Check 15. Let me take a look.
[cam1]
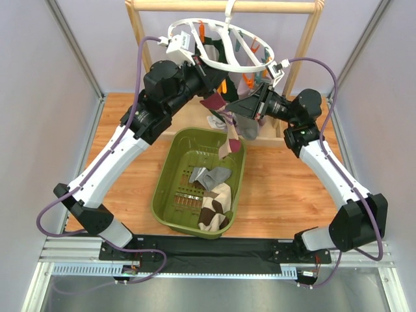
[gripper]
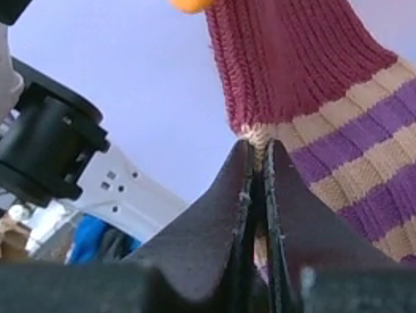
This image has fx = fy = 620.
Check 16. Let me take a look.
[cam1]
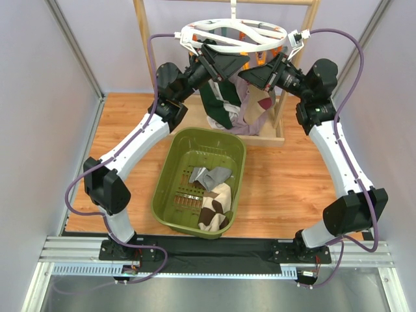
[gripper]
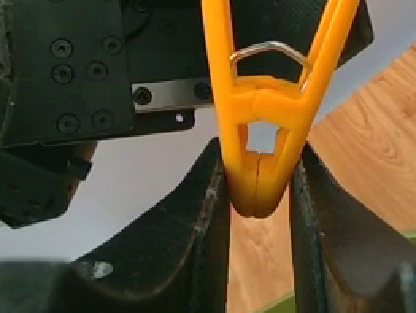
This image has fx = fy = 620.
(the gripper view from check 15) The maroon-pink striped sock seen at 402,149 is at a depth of 16.5 cm.
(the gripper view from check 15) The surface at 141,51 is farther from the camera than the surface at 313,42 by 67.6 cm.
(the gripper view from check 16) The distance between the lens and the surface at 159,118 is 20.9 cm.
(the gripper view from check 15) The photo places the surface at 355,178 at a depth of 15.8 cm.
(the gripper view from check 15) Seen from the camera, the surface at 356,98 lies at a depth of 17.0 cm.
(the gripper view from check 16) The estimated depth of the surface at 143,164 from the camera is 94.7 cm.
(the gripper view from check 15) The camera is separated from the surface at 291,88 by 16.4 cm.
